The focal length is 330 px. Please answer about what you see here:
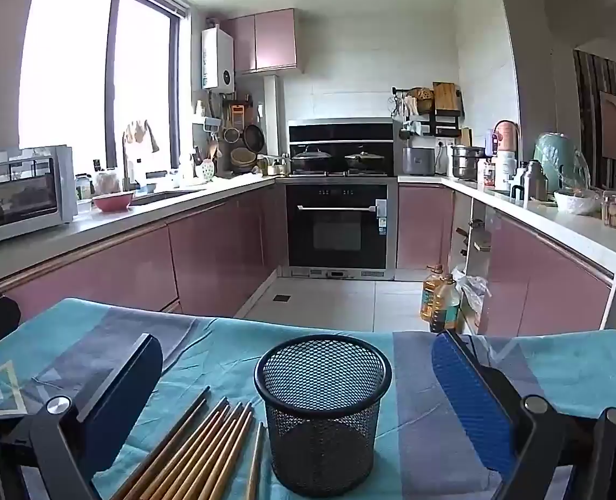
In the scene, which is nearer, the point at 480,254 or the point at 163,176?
the point at 480,254

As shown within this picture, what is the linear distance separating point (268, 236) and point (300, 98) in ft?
4.282

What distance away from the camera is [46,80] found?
1.054 meters

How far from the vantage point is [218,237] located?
5.281 feet

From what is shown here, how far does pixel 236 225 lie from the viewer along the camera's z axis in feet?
6.042

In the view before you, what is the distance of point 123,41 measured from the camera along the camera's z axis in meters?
1.534

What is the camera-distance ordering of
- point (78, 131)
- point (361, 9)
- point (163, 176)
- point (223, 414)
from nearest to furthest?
point (223, 414) < point (78, 131) < point (163, 176) < point (361, 9)

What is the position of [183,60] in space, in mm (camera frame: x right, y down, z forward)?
(-932, -1435, 2101)

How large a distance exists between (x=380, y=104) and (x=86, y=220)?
2485 millimetres

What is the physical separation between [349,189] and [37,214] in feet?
6.490

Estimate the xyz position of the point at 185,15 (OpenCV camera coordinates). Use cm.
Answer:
(-93.4, -181.5, 197.8)

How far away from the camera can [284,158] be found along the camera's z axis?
9.117 ft

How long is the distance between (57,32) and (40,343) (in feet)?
5.368

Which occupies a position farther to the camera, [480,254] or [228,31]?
[228,31]

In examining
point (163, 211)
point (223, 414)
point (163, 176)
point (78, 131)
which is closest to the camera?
point (223, 414)

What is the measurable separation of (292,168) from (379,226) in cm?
85.3

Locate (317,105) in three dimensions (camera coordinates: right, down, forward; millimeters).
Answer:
(91, -1274, 2741)

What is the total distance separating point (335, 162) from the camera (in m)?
2.550

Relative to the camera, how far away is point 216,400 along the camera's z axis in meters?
0.299

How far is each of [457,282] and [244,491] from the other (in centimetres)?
169.9

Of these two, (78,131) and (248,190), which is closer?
(78,131)

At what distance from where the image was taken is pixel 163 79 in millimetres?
2051

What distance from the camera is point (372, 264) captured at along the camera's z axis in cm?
247.7
